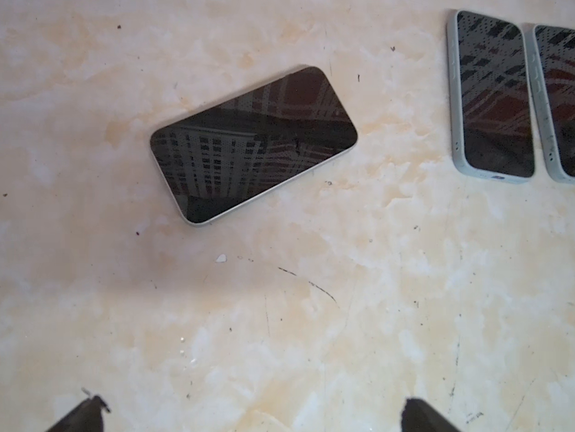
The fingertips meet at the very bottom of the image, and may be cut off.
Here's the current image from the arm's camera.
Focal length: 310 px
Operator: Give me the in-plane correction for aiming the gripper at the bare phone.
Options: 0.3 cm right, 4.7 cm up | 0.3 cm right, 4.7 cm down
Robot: 0.3 cm right, 4.7 cm up
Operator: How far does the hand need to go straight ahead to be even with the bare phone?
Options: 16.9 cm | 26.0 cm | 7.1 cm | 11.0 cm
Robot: 16.9 cm
